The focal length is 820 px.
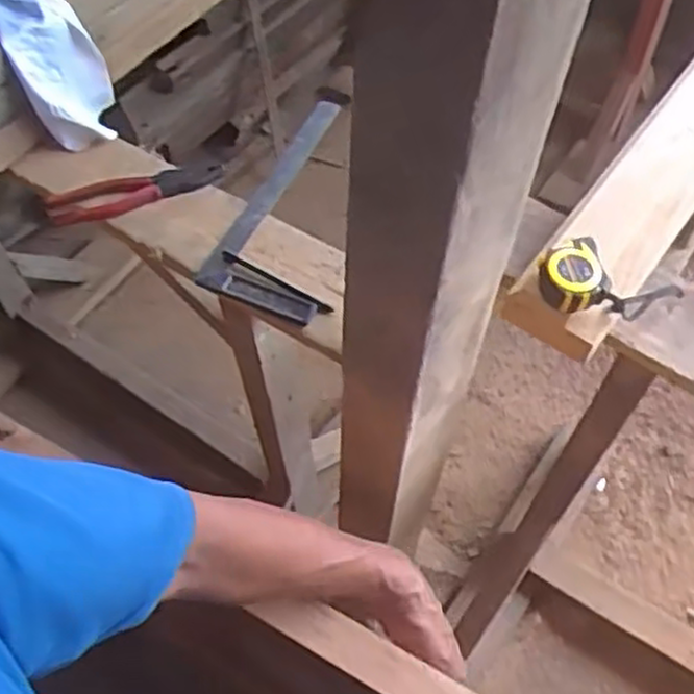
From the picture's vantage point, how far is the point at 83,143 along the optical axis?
2.921 feet

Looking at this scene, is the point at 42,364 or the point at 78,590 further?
the point at 42,364

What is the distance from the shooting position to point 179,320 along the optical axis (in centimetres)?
168.9

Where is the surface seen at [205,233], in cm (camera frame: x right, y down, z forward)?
(-14.6, -11.7, 84.8)

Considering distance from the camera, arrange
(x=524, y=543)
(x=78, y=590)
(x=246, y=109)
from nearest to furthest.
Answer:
(x=78, y=590) → (x=524, y=543) → (x=246, y=109)

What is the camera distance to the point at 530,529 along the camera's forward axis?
1.234 meters

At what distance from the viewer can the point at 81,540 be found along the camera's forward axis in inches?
15.94

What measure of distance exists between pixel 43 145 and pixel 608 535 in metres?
1.159

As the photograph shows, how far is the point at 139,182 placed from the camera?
0.870 meters

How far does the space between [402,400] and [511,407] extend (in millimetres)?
1047

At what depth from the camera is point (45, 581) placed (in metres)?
0.374

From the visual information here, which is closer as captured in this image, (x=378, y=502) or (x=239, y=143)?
(x=378, y=502)

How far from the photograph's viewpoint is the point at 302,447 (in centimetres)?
133.8

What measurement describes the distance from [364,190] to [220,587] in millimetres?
280

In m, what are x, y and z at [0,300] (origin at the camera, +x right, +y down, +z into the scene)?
(-0.658, -0.088, 1.554)

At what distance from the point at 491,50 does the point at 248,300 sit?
1.517 feet

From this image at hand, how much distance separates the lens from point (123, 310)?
1.691m

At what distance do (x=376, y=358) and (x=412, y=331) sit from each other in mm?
80

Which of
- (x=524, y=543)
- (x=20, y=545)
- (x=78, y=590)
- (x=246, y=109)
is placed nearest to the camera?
(x=20, y=545)

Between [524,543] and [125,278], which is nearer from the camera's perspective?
[524,543]

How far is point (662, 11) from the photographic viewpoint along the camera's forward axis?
5.880ft

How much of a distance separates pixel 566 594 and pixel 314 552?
0.937 meters

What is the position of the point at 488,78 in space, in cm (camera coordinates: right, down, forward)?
(6.8, -13.0, 40.1)
